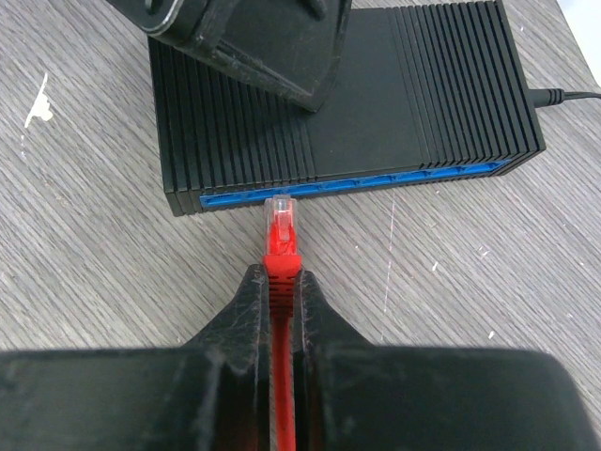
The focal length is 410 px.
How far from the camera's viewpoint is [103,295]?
0.143 m

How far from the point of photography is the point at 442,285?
0.534 ft

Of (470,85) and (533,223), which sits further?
(533,223)

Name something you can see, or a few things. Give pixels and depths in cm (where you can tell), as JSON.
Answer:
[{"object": "red cable", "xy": [280, 376]}, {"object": "switch port", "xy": [313, 189], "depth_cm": 14.8}, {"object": "plug", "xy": [279, 216], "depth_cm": 13.5}]

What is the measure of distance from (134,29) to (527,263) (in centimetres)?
19.0

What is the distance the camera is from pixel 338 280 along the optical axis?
157mm

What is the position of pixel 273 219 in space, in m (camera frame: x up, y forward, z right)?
(0.002, 0.135, -0.009)

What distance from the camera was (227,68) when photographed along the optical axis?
8.8 centimetres

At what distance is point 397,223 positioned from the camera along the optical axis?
6.52 inches

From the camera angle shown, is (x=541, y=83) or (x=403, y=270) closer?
(x=403, y=270)

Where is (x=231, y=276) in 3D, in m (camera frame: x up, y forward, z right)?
(-0.019, 0.151, -0.026)

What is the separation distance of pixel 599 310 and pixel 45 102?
0.787ft

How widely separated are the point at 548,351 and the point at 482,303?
0.033 meters

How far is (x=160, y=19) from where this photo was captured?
0.063m

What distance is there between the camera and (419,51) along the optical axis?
154 mm

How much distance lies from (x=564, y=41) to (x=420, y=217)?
12.2 cm

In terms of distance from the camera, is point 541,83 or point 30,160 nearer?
point 30,160

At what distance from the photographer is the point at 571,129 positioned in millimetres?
189
